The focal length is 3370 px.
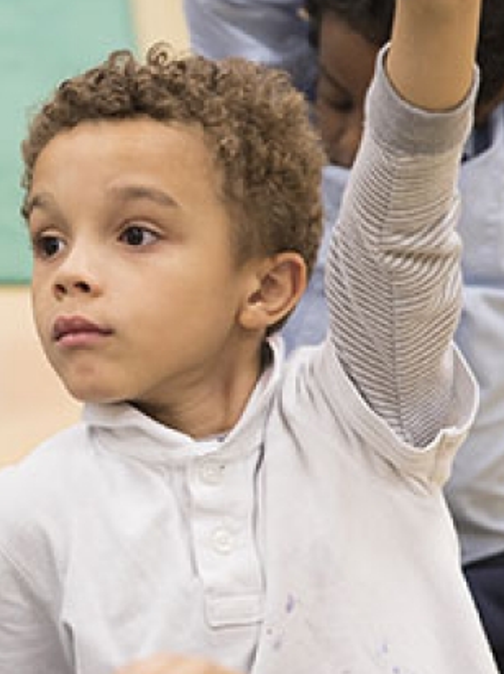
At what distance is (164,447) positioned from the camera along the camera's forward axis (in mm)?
2157

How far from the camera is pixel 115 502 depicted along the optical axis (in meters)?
2.14

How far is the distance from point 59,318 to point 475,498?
879 mm

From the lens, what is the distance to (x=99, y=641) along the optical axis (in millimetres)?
2104

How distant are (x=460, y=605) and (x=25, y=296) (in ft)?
10.4

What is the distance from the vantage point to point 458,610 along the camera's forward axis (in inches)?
85.9

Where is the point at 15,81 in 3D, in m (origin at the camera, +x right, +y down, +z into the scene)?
(-0.48, -0.51, 6.77)

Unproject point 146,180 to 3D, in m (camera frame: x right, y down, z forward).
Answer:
(-0.07, -0.10, 2.14)

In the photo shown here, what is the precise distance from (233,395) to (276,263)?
0.30 ft

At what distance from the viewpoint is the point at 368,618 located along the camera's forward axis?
7.07ft

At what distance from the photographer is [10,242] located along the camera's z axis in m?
5.54

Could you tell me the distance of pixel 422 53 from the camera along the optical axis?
2.03m

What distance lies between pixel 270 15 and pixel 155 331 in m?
0.94

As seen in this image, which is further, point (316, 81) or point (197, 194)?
point (316, 81)

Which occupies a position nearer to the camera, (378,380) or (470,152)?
(378,380)

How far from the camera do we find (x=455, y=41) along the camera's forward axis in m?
2.03

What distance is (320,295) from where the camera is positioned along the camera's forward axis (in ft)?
9.25

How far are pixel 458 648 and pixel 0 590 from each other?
0.98ft

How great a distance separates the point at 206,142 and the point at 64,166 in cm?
9

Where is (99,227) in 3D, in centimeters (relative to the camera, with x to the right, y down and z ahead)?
(-10, -7, 214)

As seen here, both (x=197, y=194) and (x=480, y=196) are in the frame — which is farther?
(x=480, y=196)
